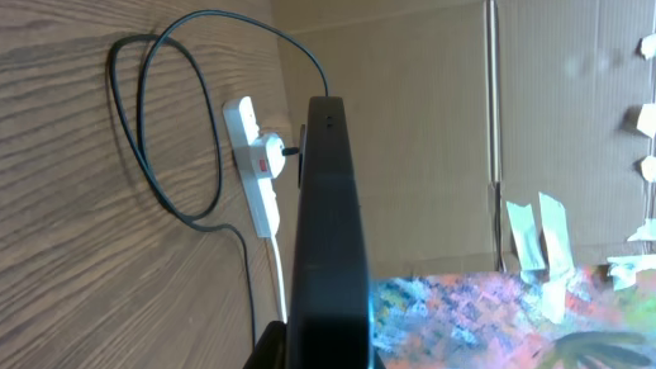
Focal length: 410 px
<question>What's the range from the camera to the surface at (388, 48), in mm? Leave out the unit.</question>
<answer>886</answer>
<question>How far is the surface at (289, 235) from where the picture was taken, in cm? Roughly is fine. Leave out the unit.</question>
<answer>80</answer>
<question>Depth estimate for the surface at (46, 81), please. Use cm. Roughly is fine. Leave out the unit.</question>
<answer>24</answer>
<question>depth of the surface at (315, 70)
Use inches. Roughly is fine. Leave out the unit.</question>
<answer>36</answer>
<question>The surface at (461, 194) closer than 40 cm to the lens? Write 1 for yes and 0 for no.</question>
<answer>0</answer>
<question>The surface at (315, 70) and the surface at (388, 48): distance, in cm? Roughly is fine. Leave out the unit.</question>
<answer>16</answer>
